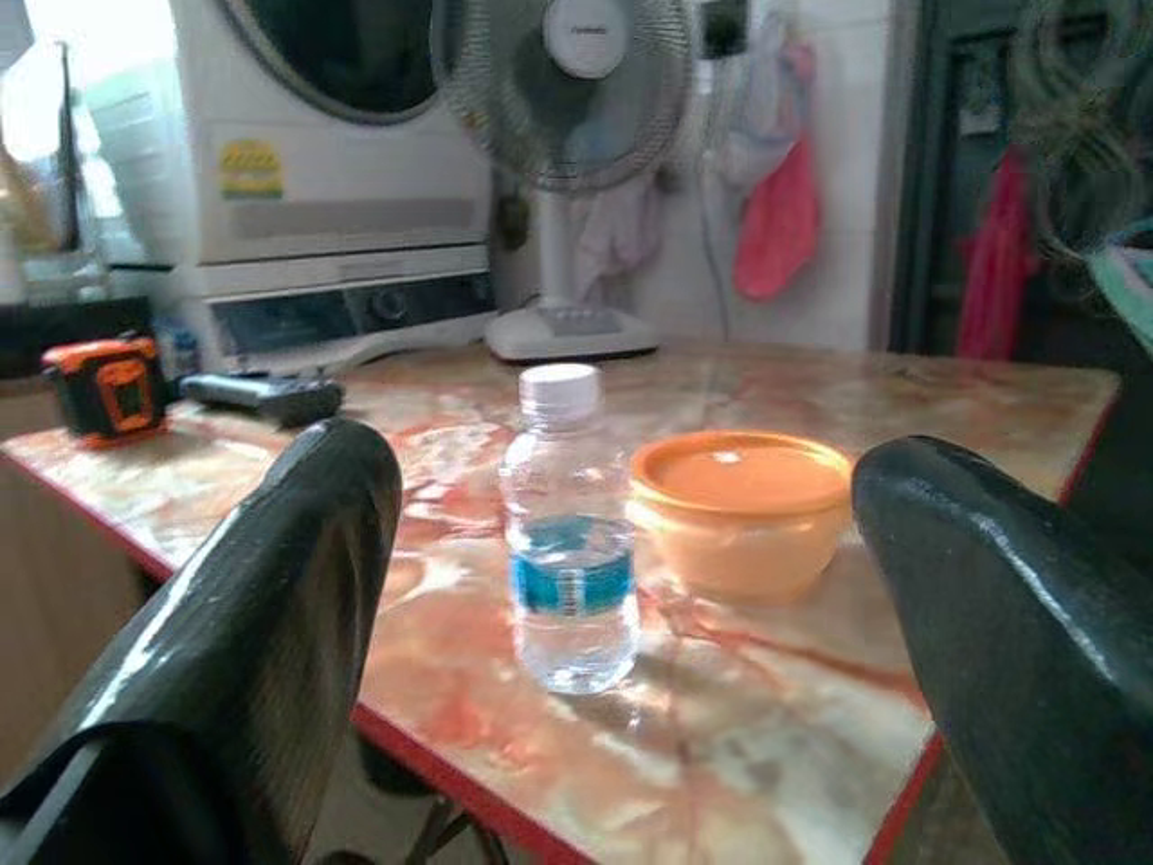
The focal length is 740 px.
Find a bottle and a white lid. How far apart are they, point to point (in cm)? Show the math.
Bottle: at (562, 476), depth ≈ 29.6 cm
White lid: at (559, 391), depth ≈ 30.0 cm
Offset in the image plane ≈ 3.4 cm
Depth offset = 30.0 - 29.6 = 0.4 cm
Total distance = √(offset in the image plane² + depth offset²) = √(3.4² + 0.4²) = 3.4 cm
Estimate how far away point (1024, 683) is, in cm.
6.7
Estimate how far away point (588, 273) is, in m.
1.36
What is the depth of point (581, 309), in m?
1.12
